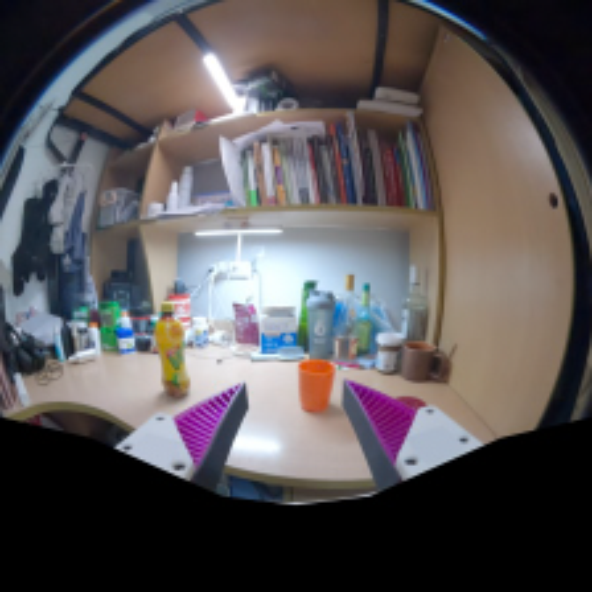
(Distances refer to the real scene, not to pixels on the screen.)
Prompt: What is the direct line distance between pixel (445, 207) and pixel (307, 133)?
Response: Roughly 481 mm

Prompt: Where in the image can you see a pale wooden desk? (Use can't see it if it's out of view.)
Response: (292, 437)

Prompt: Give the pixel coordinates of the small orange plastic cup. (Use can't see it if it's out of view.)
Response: (318, 384)

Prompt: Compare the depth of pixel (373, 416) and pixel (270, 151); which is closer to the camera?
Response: Pixel (373, 416)

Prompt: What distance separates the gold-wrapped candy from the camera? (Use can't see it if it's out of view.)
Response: can't see it

